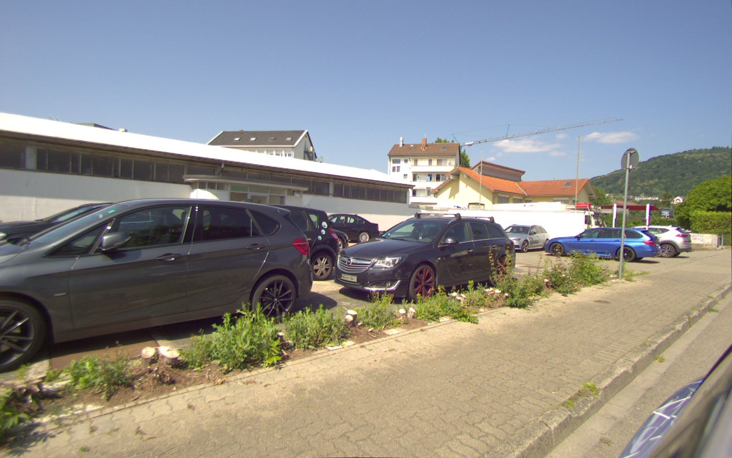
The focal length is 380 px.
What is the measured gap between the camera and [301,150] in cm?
7976

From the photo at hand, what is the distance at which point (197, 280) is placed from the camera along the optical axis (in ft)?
14.1

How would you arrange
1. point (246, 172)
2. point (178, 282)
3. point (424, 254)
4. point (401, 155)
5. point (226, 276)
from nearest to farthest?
point (178, 282) < point (226, 276) < point (424, 254) < point (246, 172) < point (401, 155)

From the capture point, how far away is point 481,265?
7.72m

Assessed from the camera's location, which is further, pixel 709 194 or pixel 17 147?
pixel 709 194

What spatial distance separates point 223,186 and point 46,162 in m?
6.20

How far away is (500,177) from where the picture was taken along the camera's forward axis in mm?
52958

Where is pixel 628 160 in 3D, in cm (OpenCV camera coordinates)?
(672, -155, 951)

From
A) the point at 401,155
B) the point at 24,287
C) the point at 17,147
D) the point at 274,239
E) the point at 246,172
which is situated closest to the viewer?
the point at 24,287

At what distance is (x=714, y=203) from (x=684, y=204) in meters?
6.52

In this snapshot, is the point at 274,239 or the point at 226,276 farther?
the point at 274,239

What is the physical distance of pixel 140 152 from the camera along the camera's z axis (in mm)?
15585

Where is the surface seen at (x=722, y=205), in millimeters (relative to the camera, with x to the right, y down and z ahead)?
(31265, -1564, 32722)

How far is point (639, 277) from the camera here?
9.93m

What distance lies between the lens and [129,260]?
12.6 ft

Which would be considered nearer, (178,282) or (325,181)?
(178,282)

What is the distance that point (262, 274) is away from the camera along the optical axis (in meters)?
4.85

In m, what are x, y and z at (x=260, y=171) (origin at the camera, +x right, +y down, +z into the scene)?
(-5.05, -2.55, 19.00)

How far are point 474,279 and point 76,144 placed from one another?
15.1 metres

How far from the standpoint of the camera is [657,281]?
941 cm

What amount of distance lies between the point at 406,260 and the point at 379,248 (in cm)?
56

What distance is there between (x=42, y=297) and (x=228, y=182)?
11.4m

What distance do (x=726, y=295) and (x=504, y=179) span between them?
48548mm
